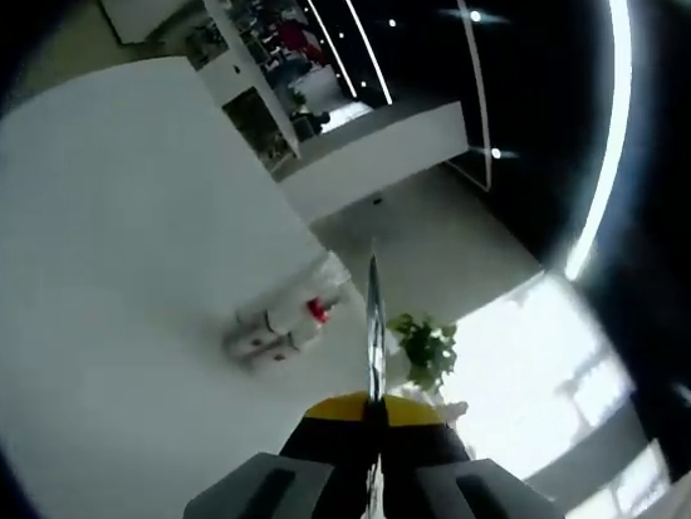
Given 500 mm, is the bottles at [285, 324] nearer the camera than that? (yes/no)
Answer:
yes
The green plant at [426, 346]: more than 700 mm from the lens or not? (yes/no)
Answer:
yes
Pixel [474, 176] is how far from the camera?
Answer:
3084 mm
